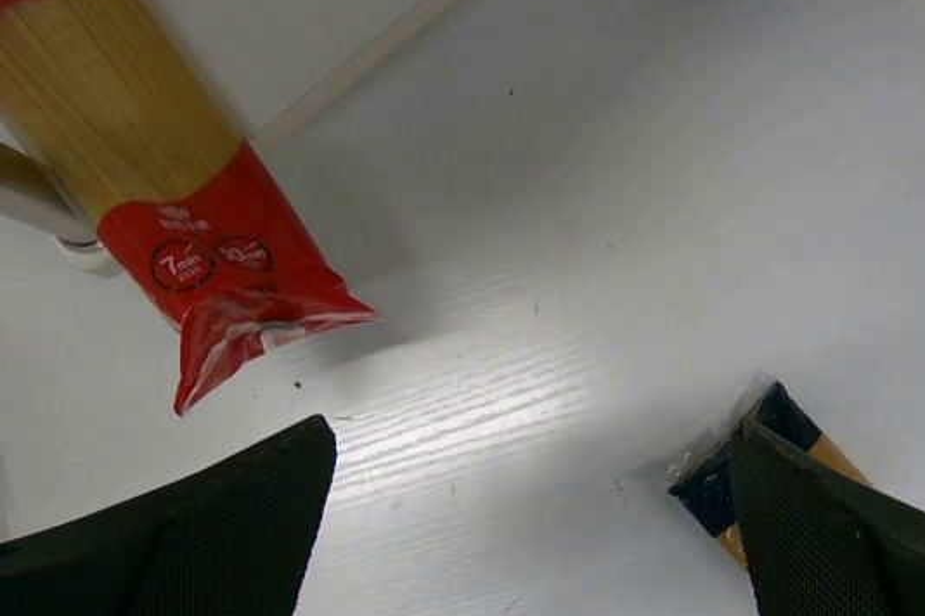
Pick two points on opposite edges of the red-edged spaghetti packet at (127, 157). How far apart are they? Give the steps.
True span ≈ 6.9 cm
Edges: (64, 195), (218, 105)
Span in pixels = √((218 - 64)² + (195 - 105)²) = 178 px
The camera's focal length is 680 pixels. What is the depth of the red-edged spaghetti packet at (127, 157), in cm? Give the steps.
Depth = focal length · true span / span in pixels = 680 · 6.9 / 178 = 26.4 cm
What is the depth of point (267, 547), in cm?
11.4
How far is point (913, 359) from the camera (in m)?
0.35
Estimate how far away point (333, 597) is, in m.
0.34
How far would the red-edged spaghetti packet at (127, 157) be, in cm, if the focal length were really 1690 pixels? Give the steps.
Depth = focal length · true span / span in pixels = 1690 · 6.9 / 178 = 65.5 cm
